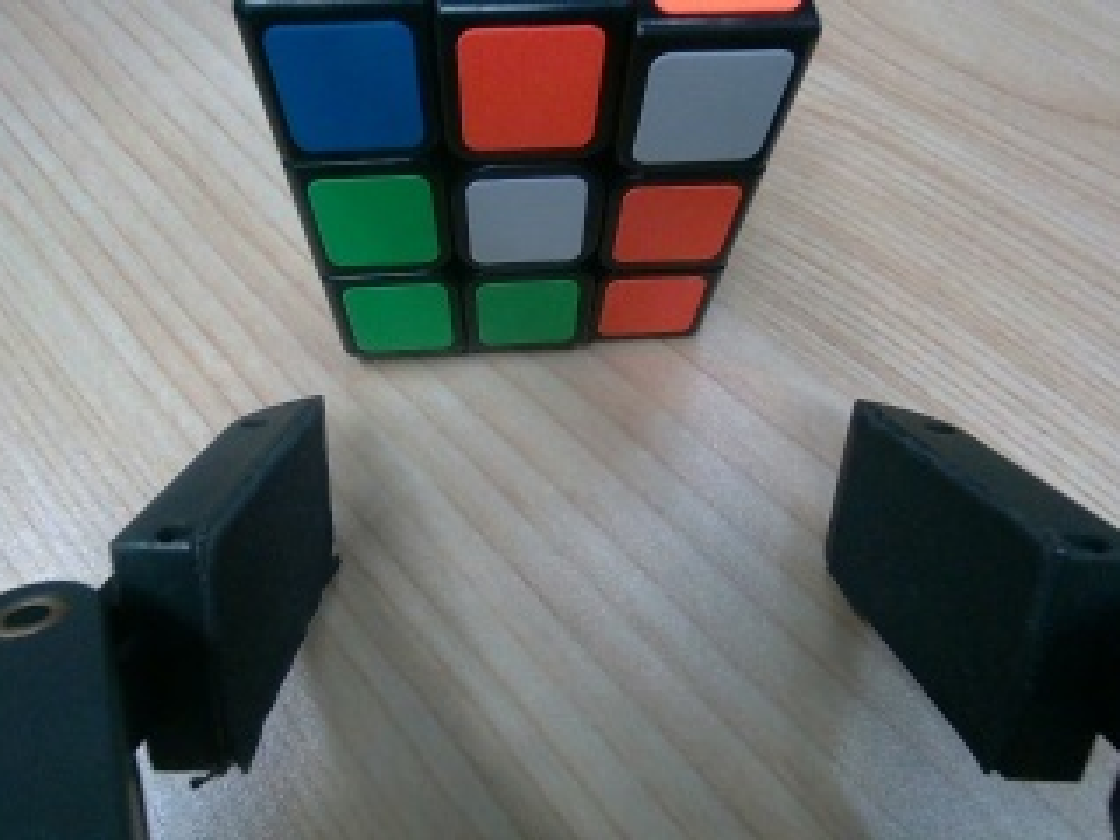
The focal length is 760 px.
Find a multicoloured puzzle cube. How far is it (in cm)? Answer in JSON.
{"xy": [530, 166], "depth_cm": 7.8}
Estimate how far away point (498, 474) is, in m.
0.11
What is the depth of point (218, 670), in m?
0.06
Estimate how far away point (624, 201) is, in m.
0.08
